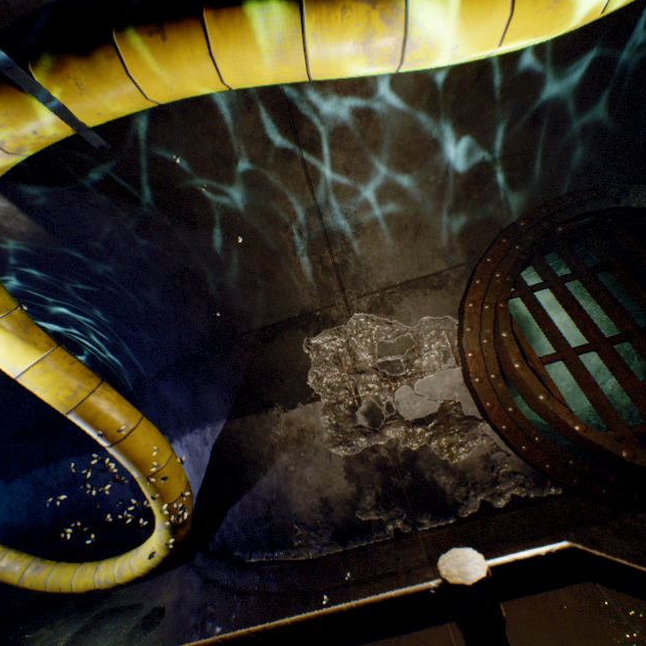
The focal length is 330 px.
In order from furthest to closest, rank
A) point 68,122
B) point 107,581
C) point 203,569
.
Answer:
point 107,581 → point 203,569 → point 68,122

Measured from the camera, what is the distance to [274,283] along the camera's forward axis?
141 inches

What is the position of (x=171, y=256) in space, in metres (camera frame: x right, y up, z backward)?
(-1.62, 0.71, -3.48)

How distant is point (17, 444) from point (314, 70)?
33.3 feet

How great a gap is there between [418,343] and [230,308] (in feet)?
6.98

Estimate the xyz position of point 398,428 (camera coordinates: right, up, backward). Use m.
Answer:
(0.81, -1.14, -3.54)

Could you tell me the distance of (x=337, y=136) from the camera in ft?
9.50

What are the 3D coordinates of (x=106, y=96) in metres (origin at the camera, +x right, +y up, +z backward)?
(-1.20, 1.26, -1.81)

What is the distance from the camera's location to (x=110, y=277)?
3.80 meters

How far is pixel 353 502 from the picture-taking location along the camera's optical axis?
3511 mm

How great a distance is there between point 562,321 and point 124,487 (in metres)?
9.16

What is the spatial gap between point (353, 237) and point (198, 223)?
1.56 meters

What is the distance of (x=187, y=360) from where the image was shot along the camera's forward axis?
4.09 meters

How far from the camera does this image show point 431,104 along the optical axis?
2845 mm

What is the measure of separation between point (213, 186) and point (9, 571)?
22.9ft

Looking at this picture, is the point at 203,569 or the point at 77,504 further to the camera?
the point at 77,504

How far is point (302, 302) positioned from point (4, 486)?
30.3 feet

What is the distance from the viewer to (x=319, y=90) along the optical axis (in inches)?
102

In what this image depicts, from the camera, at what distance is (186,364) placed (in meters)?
4.12

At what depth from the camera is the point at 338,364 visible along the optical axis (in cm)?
365

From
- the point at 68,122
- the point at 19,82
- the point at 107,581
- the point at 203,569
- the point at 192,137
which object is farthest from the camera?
the point at 107,581

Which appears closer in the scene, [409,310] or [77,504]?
[409,310]

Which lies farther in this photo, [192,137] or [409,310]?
[409,310]
